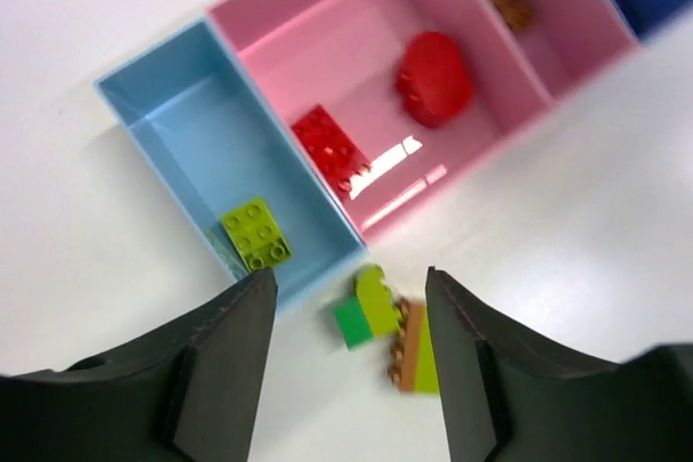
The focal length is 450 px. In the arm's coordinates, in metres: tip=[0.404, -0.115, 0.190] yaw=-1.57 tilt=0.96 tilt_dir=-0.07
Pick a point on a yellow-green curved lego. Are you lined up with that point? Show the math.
Yellow-green curved lego: at (376, 298)
Spot straight below the gripper: (338, 272)
Offset right in the image ≈ 0.027 m
Offset up in the image ≈ -0.018 m
Image right, in the arm's axes = (cos(yaw), sin(yaw)) = (cos(-1.57), sin(-1.57)) = (0.001, -1.000)
Image up, in the arm's axes = (-sin(yaw), cos(yaw)) = (1.000, 0.001)
Move = offset right * image right + offset up * image up = 0.027 * (0.001, -1.000) + (-0.018) * (1.000, 0.001) = (-0.018, -0.027) m
Target = tip + move = (0.404, -0.115) + (-0.018, -0.027) = (0.386, -0.142) m
Length of the move = sqrt((-0.018)^2 + (-0.027)^2) = 0.032 m
Lined up (within 0.02 m)? 0.032 >= 0.02, so no
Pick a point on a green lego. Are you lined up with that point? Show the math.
Green lego: at (252, 228)
Spot straight below the gripper: (338, 272)
Offset right in the image ≈ -0.057 m
Offset up in the image ≈ 0.029 m
Image right, in the arm's axes = (cos(yaw), sin(yaw)) = (cos(-1.57), sin(-1.57)) = (0.001, -1.000)
Image up, in the arm's axes = (-sin(yaw), cos(yaw)) = (1.000, 0.001)
Move = offset right * image right + offset up * image up = -0.057 * (0.001, -1.000) + 0.029 * (1.000, 0.001) = (0.029, 0.057) m
Target = tip + move = (0.404, -0.115) + (0.029, 0.057) = (0.433, -0.058) m
Length of the move = sqrt(0.029^2 + 0.057^2) = 0.064 m
Lined up (within 0.02 m)? 0.064 >= 0.02, so no
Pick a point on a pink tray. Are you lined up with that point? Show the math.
Pink tray: at (320, 32)
Spot straight below the gripper: (338, 272)
Offset right in the image ≈ -0.011 m
Offset up in the image ≈ 0.177 m
Image right, in the arm's axes = (cos(yaw), sin(yaw)) = (cos(-1.57), sin(-1.57)) = (0.001, -1.000)
Image up, in the arm's axes = (-sin(yaw), cos(yaw)) = (1.000, 0.001)
Move = offset right * image right + offset up * image up = -0.011 * (0.001, -1.000) + 0.177 * (1.000, 0.001) = (0.177, 0.011) m
Target = tip + move = (0.404, -0.115) + (0.177, 0.011) = (0.581, -0.104) m
Length of the move = sqrt(0.177^2 + 0.011^2) = 0.177 m
Lined up (within 0.02 m)? 0.177 >= 0.02, so no
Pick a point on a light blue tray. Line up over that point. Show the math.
Light blue tray: at (190, 108)
Spot straight below the gripper: (338, 272)
Offset right in the image ≈ -0.103 m
Offset up in the image ≈ 0.116 m
Image right, in the arm's axes = (cos(yaw), sin(yaw)) = (cos(-1.57), sin(-1.57)) = (0.001, -1.000)
Image up, in the arm's axes = (-sin(yaw), cos(yaw)) = (1.000, 0.001)
Move = offset right * image right + offset up * image up = -0.103 * (0.001, -1.000) + 0.116 * (1.000, 0.001) = (0.116, 0.103) m
Target = tip + move = (0.404, -0.115) + (0.116, 0.103) = (0.520, -0.012) m
Length of the move = sqrt(0.116^2 + 0.103^2) = 0.155 m
Already lined up (within 0.02 m)? 0.155 >= 0.02, so no
